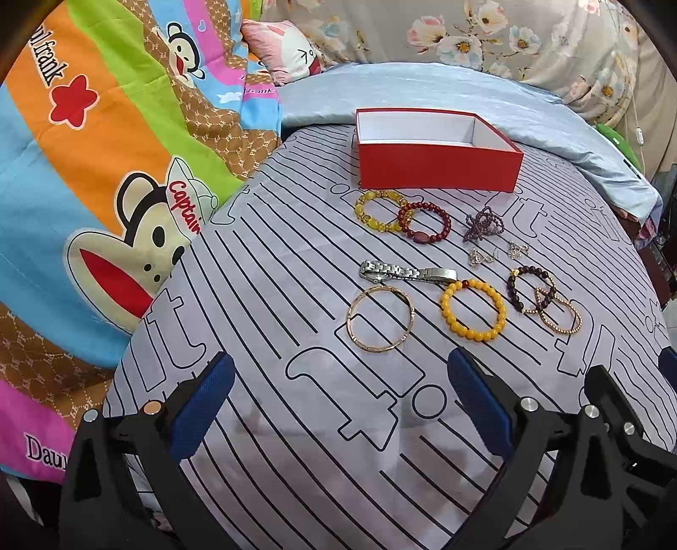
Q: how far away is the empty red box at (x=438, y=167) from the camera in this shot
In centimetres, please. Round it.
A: Looks like 29 cm.
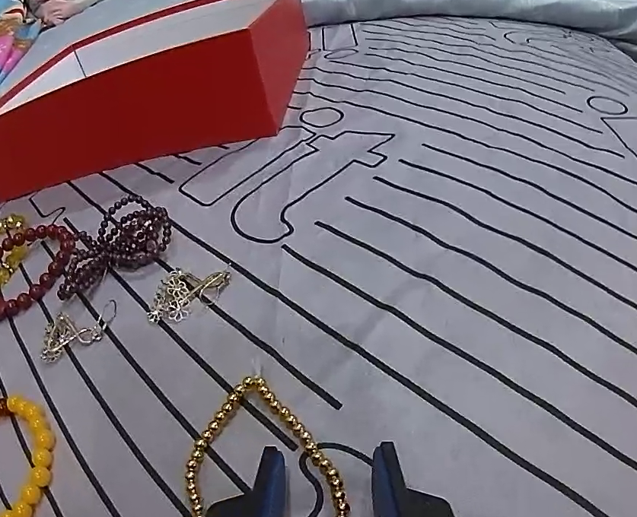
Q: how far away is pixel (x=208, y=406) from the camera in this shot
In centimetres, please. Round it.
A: Looks like 14 cm.
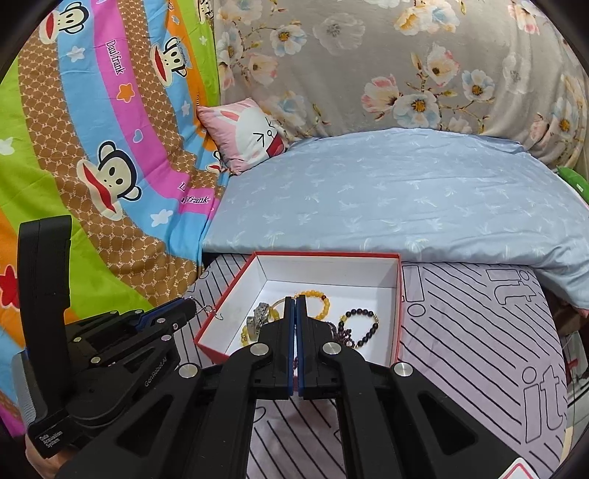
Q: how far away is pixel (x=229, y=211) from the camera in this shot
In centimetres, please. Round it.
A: Looks like 59 cm.
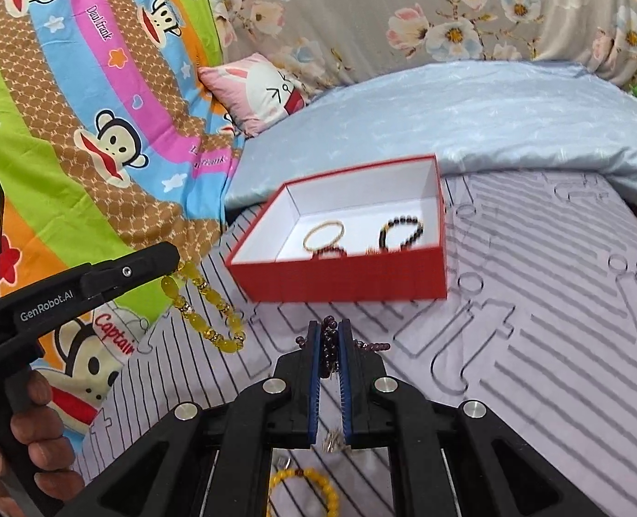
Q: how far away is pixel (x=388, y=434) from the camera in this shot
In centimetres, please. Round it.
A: Looks like 6 cm.
